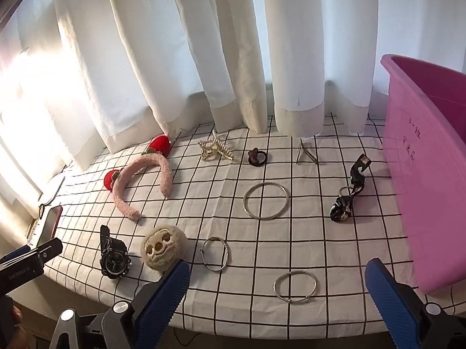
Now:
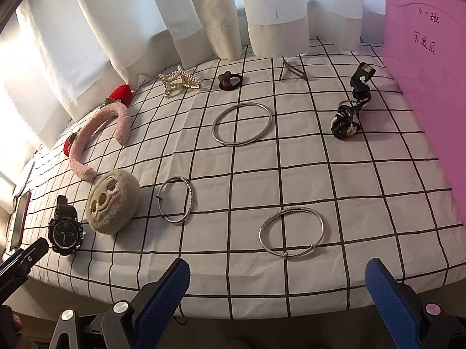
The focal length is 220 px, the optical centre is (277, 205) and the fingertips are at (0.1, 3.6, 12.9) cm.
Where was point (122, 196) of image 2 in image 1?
[176, 247]
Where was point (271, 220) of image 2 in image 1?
[282, 277]
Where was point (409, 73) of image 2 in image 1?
[401, 156]
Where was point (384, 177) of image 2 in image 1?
[362, 252]
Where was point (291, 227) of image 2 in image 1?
[295, 283]
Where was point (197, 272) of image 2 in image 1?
[229, 306]
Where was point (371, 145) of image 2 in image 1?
[358, 227]
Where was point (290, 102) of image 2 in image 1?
[303, 186]
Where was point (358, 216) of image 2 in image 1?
[339, 279]
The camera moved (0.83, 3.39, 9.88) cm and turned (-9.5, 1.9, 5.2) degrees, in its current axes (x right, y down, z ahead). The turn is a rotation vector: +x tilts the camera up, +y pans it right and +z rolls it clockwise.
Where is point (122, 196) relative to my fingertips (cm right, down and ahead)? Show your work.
Same point in image 1: (176, 247)
Lens distortion: too large to triangulate
Depth ≈ 17.5 cm
Right of the camera ≈ -15.2 cm
Down from the camera ≈ -0.9 cm
Offset = (right, down, depth) - fingertips = (-15.2, -0.9, 17.5) - (0.1, 3.6, 12.9) = (-15.3, -4.5, 4.6) cm
Between the fingers? no
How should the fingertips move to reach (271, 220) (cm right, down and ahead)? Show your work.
Same point in image 1: (282, 277)
Lens distortion: too large to triangulate
Depth ≈ 18.5 cm
Right of the camera = (x - centre x) × depth / focal length = (271 - 277) × 18.5 / 220 = -0.5 cm
Down from the camera = (y - centre y) × depth / focal length = (220 - 205) × 18.5 / 220 = 1.3 cm
Offset = (right, down, depth) - fingertips = (-0.5, 1.3, 18.5) - (0.1, 3.6, 12.9) = (-0.6, -2.3, 5.6) cm
Between the fingers? no
